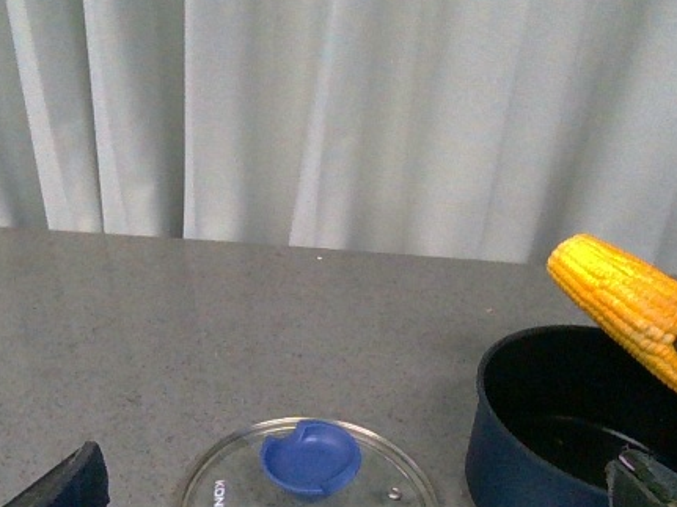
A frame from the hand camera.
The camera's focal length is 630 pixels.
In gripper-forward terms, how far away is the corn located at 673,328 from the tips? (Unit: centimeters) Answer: 22 centimeters
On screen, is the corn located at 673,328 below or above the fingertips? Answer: above
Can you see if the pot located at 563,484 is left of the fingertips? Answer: no
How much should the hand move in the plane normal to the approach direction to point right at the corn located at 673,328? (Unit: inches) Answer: right by 8 inches, down by 4 inches
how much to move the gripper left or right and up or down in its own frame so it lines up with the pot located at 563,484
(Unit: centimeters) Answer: right by 13 centimeters, down by 16 centimeters
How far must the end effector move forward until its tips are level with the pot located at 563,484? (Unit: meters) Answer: 0.17 meters
